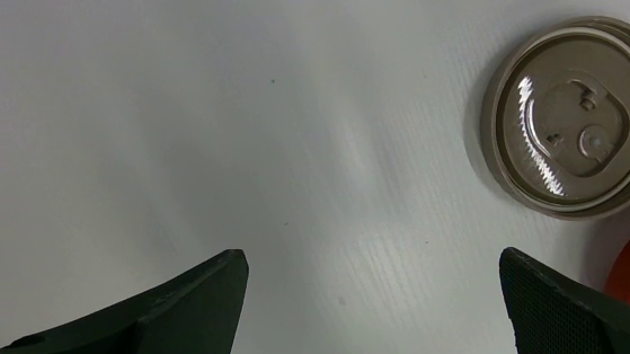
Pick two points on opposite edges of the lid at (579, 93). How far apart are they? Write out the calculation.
Real size ≈ 11.6 cm
Endpoints: (579, 18), (579, 218)
Size in the image = 218 − 18 = 200 px
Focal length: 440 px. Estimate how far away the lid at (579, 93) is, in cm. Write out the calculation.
Depth = focal length × real size ÷ size in the image = 440 × 11.6 ÷ 200 = 25.5 cm
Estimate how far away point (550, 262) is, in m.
0.28
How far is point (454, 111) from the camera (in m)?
0.26
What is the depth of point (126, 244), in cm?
24.5
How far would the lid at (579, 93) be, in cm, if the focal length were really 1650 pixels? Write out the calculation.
Depth = focal length × real size ÷ size in the image = 1650 × 11.6 ÷ 200 = 95.7 cm
